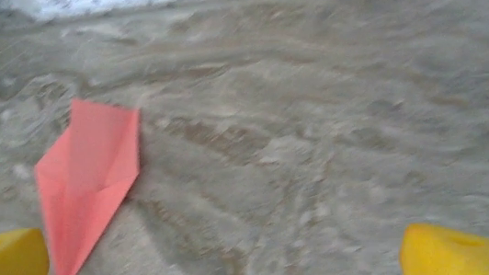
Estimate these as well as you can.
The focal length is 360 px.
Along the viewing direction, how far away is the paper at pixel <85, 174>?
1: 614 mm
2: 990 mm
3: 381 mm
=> 3: 381 mm
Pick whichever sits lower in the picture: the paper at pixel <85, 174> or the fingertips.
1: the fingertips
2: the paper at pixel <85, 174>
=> 1: the fingertips
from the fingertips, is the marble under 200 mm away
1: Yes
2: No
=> 2: No
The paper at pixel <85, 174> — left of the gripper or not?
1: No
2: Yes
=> 2: Yes
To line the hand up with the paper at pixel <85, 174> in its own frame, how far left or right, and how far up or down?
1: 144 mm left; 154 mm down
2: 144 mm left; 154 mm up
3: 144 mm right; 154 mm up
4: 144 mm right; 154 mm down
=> 1: 144 mm left; 154 mm down
